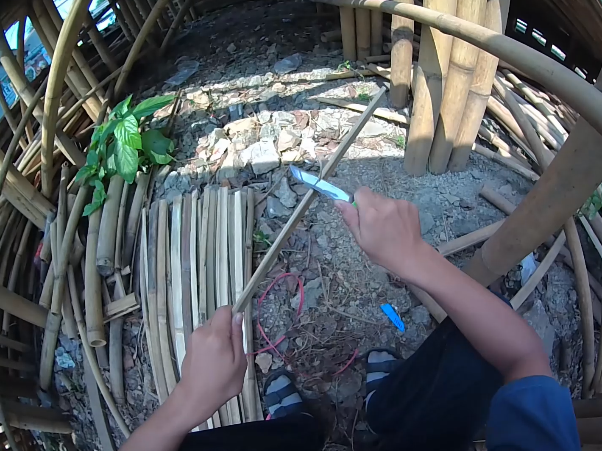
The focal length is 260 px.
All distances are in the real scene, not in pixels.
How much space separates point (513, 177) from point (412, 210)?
923mm

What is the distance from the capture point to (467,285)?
26.3cm

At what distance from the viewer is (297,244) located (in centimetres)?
85.5

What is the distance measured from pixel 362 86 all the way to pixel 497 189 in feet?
2.76

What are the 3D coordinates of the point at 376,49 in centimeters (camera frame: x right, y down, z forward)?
(44.2, -108.7, 128.2)

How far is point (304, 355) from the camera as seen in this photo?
0.66 m

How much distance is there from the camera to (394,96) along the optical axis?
1.09 meters

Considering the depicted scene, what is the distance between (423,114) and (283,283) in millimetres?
671

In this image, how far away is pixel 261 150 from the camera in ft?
3.46

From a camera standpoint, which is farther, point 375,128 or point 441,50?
point 375,128

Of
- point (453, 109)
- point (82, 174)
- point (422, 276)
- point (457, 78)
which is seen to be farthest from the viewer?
point (82, 174)

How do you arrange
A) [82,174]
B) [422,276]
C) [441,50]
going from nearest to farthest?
[422,276] → [441,50] → [82,174]

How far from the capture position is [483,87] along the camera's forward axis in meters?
0.56

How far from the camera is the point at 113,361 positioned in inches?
25.94

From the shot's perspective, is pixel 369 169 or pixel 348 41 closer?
pixel 369 169

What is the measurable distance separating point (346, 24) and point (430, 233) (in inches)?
49.88

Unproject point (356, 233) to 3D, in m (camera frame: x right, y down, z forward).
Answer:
(0.069, 0.010, 0.322)

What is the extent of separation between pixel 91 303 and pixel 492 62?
4.728 ft

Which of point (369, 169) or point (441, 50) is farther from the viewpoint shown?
point (369, 169)

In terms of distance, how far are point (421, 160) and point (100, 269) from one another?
1209mm

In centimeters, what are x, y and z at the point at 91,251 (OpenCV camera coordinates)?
(-79.4, 9.1, 74.5)

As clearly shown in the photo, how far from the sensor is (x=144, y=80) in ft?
5.39

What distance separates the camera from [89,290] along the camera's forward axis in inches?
26.04
